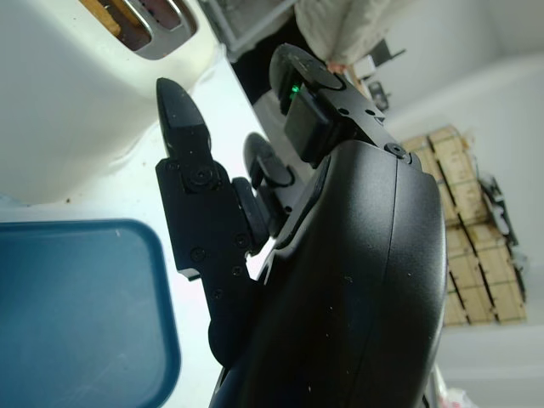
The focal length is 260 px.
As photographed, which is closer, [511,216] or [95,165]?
[95,165]

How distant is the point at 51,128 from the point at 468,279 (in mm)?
3060

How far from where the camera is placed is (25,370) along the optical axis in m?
0.157

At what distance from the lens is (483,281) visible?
7.420 feet

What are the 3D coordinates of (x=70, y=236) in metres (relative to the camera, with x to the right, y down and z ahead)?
(-0.154, 0.030, 0.204)

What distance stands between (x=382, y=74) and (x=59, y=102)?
3.198 meters

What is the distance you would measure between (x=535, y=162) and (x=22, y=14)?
3.132m

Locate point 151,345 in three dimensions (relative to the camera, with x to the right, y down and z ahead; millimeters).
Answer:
(-99, 129, 225)

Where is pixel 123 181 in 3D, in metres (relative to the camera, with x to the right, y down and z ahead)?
(-0.142, -0.018, 0.259)

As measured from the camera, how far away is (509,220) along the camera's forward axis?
7.011 ft

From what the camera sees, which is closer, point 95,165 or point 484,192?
point 95,165

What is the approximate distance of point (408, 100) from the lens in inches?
103.94

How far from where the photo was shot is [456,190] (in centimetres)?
230.0

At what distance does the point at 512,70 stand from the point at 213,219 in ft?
10.379

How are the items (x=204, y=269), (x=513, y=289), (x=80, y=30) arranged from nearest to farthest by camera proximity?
(x=204, y=269) < (x=80, y=30) < (x=513, y=289)

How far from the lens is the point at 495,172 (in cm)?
223.2

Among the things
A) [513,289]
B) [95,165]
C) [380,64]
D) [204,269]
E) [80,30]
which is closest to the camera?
[204,269]

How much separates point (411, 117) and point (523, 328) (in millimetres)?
2174

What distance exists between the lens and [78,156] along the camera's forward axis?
6.00 inches

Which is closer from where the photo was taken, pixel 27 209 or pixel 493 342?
pixel 27 209

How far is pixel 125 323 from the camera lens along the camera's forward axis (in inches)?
8.43

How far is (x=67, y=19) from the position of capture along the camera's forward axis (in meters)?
0.092
